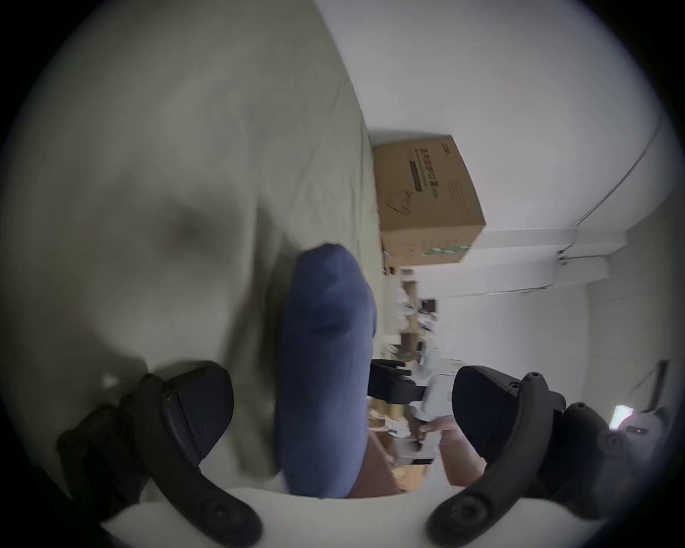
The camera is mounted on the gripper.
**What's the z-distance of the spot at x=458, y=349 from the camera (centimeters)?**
I'd say 274.7 cm.

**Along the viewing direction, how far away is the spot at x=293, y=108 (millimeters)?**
Roughly 152 mm.

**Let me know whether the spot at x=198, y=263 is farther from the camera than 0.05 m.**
yes

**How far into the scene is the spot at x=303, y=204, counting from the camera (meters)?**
0.177 m.

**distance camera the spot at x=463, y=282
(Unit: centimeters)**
Its depth is about 287.8 cm.

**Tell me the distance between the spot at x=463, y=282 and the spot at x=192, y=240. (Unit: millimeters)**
Best guess: 3441 mm.

